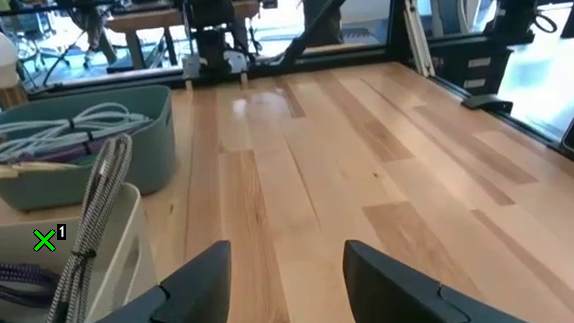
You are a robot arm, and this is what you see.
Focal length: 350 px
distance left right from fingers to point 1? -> left by 17.5 centimeters
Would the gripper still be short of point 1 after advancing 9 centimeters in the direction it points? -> yes
